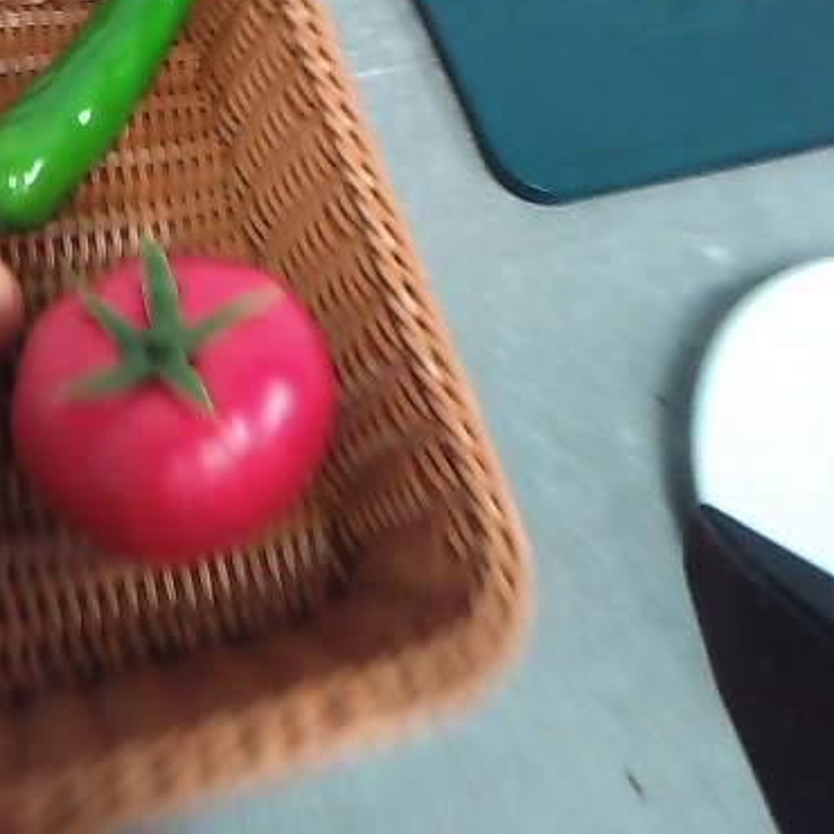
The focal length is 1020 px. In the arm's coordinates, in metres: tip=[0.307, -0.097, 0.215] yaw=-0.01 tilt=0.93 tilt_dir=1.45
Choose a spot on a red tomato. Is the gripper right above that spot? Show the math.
Red tomato: at (165, 478)
Spot straight below the gripper: (263, 724)
Gap right in the picture ≈ -0.027 m
Gap up in the picture ≈ 0.051 m
Picture right, in the arm's axes = (cos(yaw), sin(yaw)) = (cos(-0.01), sin(-0.01)) = (1.000, -0.010)
Picture up, in the arm's axes = (-sin(yaw), cos(yaw)) = (0.010, 1.000)
Move = gap right × picture right + gap up × picture up = -0.027 × (1.000, -0.010) + 0.051 × (0.010, 1.000) = (-0.026, 0.051) m
Target = tip + move = (0.307, -0.097) + (-0.026, 0.051) = (0.281, -0.046) m
Distance to move = √((-0.026)² + 0.051²) = 0.057 m
Lined up (within 0.02 m)? 0.057 ≥ 0.02, so no
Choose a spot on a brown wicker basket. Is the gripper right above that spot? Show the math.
Brown wicker basket: at (134, 688)
Spot straight below the gripper: (263, 724)
Gap right in the picture ≈ -0.031 m
Gap up in the picture ≈ 0.015 m
Picture right, in the arm's axes = (cos(yaw), sin(yaw)) = (cos(-0.01), sin(-0.01)) = (1.000, -0.010)
Picture up, in the arm's axes = (-sin(yaw), cos(yaw)) = (0.010, 1.000)
Move = gap right × picture right + gap up × picture up = -0.031 × (1.000, -0.010) + 0.015 × (0.010, 1.000) = (-0.031, 0.015) m
Target = tip + move = (0.307, -0.097) + (-0.031, 0.015) = (0.276, -0.082) m
Distance to move = √((-0.031)² + 0.015²) = 0.034 m
Lined up (within 0.02 m)? 0.034 ≥ 0.02, so no
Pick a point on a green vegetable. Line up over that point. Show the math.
Green vegetable: at (23, 163)
Spot straight below the gripper: (263, 724)
Gap right in the picture ≈ -0.078 m
Gap up in the picture ≈ 0.157 m
Picture right, in the arm's axes = (cos(yaw), sin(yaw)) = (cos(-0.01), sin(-0.01)) = (1.000, -0.010)
Picture up, in the arm's axes = (-sin(yaw), cos(yaw)) = (0.010, 1.000)
Move = gap right × picture right + gap up × picture up = -0.078 × (1.000, -0.010) + 0.157 × (0.010, 1.000) = (-0.076, 0.158) m
Target = tip + move = (0.307, -0.097) + (-0.076, 0.158) = (0.231, 0.061) m
Distance to move = √((-0.076)² + 0.158²) = 0.175 m
Already lined up (within 0.02 m)? 0.175 ≥ 0.02, so no
